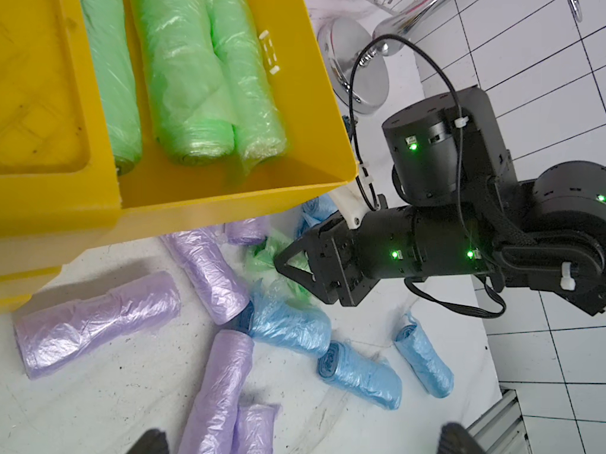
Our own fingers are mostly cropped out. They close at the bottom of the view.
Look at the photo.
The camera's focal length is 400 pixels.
Input: Gripper needs to face the light green roll at [260, 135]. What's the shift across and up/down?
Output: 0.7 in to the left, 0.9 in up
Input: What advance is still needed to bring the fingertips level with the light green roll at [260, 135]?
Output: about 6.3 in
